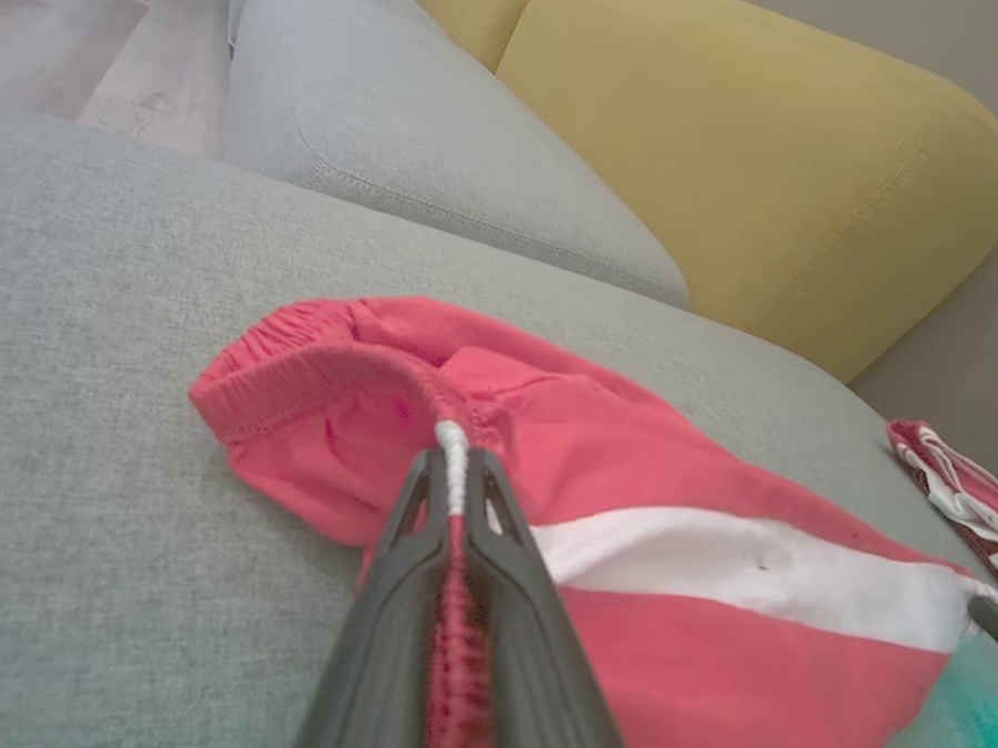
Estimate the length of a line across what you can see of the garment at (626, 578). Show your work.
Actual size ≈ 22.2 cm
Opposite edges: (228, 348), (892, 732)
Apparent size = √((892 - 228)² + (732 - 348)²) = 767 px
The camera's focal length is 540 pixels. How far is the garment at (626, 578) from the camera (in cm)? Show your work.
Distance from the camera = focal length · actual size / apparent size = 540 · 22.2 / 767 = 15.6 cm
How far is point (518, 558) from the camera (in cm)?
7.9
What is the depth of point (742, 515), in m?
0.17
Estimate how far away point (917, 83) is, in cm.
59.4
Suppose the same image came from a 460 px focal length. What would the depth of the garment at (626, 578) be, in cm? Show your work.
Distance from the camera = focal length · actual size / apparent size = 460 · 22.2 / 767 = 13.3 cm
